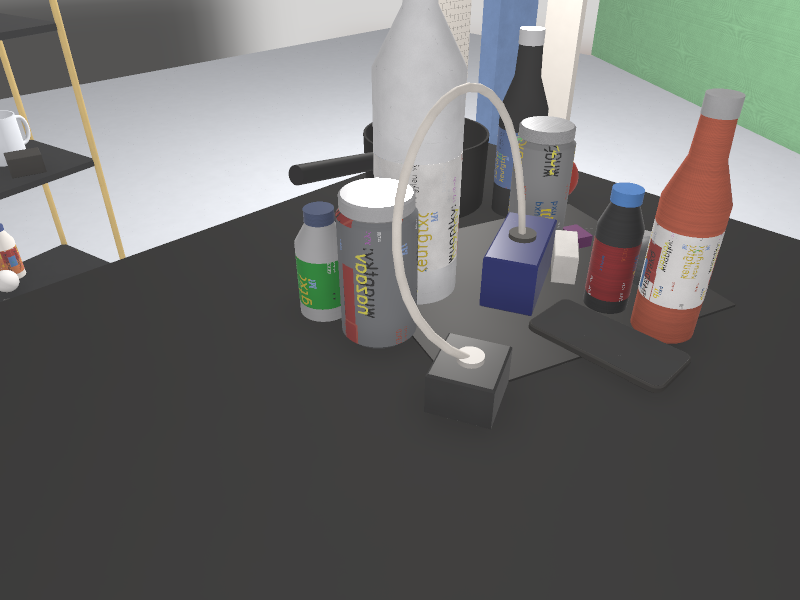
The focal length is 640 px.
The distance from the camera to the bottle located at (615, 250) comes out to 62cm.
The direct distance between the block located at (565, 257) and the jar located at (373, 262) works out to 25cm.
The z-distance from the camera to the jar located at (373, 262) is 55cm.
